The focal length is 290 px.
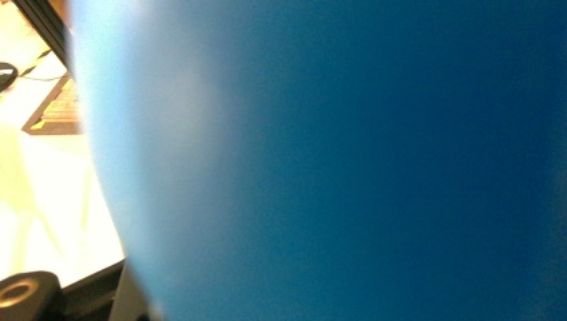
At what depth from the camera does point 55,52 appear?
4.329ft

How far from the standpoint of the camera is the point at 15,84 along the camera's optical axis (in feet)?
4.88

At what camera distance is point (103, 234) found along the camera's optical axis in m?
0.35

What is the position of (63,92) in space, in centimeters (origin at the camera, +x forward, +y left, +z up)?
(143.1, 109.0, 33.2)

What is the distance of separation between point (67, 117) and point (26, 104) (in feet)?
0.86

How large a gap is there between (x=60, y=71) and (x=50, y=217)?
1591 millimetres

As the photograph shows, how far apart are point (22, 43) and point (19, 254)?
6.771ft

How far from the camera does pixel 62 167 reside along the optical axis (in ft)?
1.22

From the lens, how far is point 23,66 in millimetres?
1559

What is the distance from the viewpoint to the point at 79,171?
0.38 m

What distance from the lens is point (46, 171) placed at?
13.89 inches

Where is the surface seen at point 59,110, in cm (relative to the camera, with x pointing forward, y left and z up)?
(136.0, 105.5, 23.3)

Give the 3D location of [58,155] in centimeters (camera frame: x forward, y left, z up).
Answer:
(38.4, 29.9, 0.5)

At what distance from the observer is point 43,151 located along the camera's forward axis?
37.6 centimetres

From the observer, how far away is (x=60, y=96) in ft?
4.64
